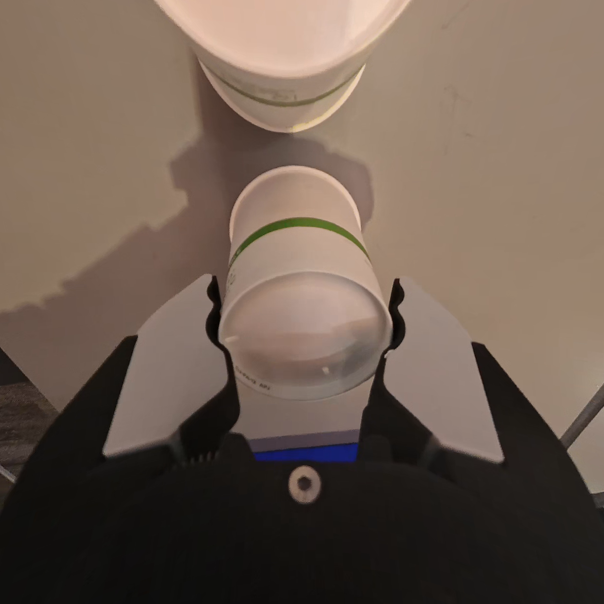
The point at (28, 453) — depth? I need it in inches. Answer in JSON.

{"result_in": 61.7}

depth from camera for the point at (183, 414)
I need it in inches. Answer in JSON.

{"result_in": 2.6}

Which object has the greater depth, the point at (74, 262) or the point at (370, 344)? Answer in JSON.

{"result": "point at (74, 262)"}

If I'm looking through this camera, how far away is the point at (198, 286)? I need it in inches. Answer in JSON.

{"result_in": 4.4}

Need depth of the point at (362, 291) from the camera. I need it in inches. Answer in JSON.

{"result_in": 3.5}

What's the range from the camera to the point at (27, 88)? I need it in inches. Answer in JSON.

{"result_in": 5.5}

